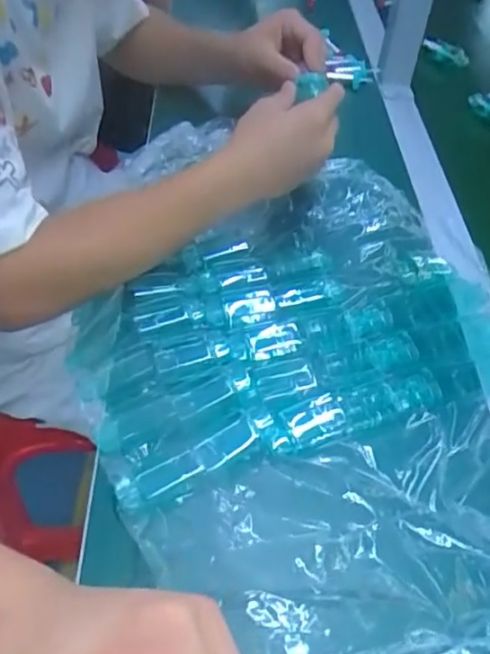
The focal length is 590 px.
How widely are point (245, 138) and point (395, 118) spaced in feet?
1.337

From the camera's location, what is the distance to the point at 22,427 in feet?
2.635

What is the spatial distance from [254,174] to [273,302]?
0.114m

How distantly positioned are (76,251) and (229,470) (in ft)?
0.671

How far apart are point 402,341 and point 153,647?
1.168 feet

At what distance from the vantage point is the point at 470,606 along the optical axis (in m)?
0.339

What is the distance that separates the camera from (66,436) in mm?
807

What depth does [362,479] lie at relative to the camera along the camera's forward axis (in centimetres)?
40.0

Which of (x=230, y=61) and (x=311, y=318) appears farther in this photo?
(x=230, y=61)

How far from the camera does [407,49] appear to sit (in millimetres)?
778

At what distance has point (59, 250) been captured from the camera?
1.494 feet

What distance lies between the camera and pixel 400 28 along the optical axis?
0.741 metres

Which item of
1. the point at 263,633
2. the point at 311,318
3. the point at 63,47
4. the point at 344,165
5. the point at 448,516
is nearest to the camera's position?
the point at 263,633

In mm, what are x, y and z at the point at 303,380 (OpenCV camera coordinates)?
(46, 41, 462)

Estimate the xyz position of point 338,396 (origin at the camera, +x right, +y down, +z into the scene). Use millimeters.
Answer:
(71, 53, 451)

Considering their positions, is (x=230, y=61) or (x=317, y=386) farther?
(x=230, y=61)

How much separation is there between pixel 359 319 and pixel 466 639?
0.252 m

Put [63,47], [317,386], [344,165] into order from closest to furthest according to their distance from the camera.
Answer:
1. [317,386]
2. [63,47]
3. [344,165]

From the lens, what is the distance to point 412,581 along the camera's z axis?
0.347 m

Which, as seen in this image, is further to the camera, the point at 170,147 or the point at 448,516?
the point at 170,147

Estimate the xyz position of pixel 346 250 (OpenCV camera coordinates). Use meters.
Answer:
(0.094, -0.071, 0.547)

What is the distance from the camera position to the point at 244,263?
54.9 cm

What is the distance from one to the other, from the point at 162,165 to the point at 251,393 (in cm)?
32.0
